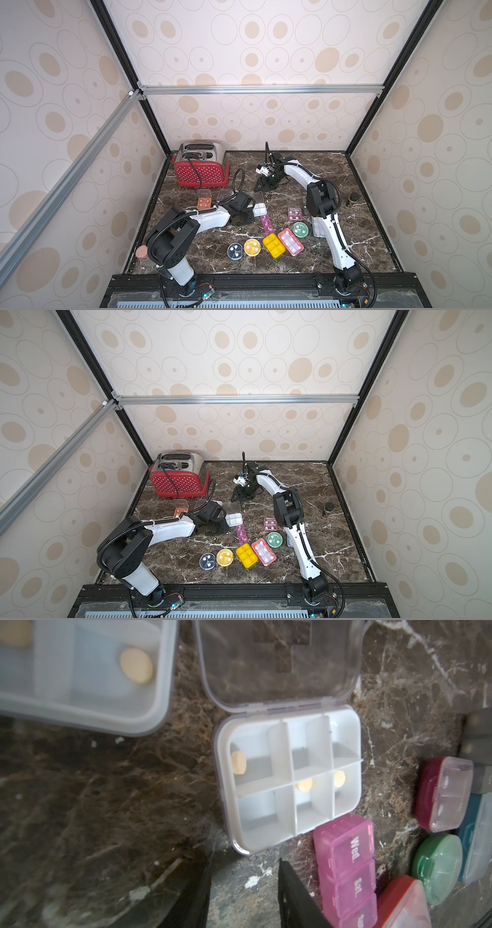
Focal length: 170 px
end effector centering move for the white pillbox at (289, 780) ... right by 0.9 inches and up by 1.8 inches
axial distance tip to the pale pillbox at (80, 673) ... 0.4 inches
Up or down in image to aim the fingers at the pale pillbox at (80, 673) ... up
